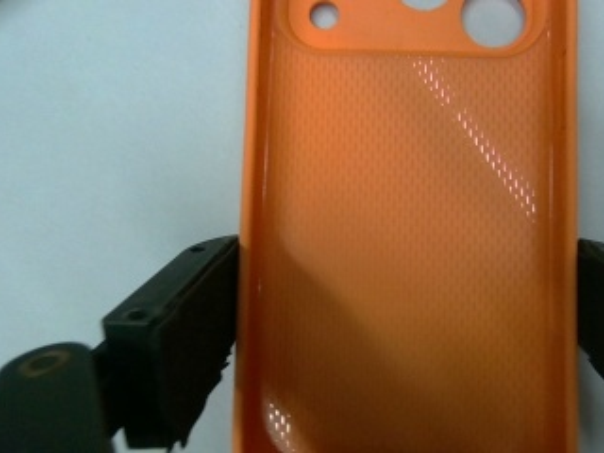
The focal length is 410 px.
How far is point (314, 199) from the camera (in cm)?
8.8
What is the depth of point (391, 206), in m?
0.088
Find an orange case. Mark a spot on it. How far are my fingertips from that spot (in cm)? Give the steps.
Where the fingertips would meet: at (396, 250), depth ≈ 11.2 cm
Orange case: at (406, 344), depth ≈ 8.4 cm
Forward = object depth − fingertip depth = 8.4 − 11.2 = -2.8 cm
Right of the fingertips ≈ 0.0 cm
Down from the fingertips ≈ 1.8 cm
Straight-line distance = √(forward² + right² + down²) = √((-2.8)² + 0.0² + 1.8²) = 3.3 cm
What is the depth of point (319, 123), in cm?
9.1
